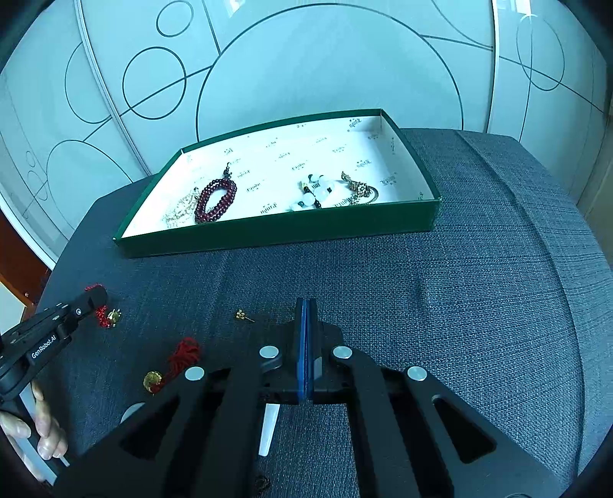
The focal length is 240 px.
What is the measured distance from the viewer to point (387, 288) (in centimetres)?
16.1

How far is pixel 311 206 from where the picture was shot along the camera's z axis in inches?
8.76

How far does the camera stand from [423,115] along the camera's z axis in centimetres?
32.0

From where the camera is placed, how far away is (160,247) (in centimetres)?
21.3

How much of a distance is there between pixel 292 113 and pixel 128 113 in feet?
1.09

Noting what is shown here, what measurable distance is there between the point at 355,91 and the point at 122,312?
0.43 meters

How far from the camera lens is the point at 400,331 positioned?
13.9 cm

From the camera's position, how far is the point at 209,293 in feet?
0.61

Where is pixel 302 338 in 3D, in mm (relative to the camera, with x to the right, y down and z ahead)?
(-1, 36, 90)

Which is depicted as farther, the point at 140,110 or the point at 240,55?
the point at 140,110

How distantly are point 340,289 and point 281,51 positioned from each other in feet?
1.10

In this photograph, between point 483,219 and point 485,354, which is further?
point 483,219

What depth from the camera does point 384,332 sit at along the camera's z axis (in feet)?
0.46

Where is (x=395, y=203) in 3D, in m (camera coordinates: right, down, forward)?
(0.064, -0.032, 0.159)

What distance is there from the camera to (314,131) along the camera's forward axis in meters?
0.31

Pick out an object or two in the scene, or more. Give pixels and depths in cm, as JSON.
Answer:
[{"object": "small gold earring stud", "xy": [241, 314], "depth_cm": 16.7}, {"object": "small gold bead", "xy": [113, 315], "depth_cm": 18.3}]

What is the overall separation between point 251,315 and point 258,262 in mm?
48

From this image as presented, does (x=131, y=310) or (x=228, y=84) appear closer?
(x=131, y=310)
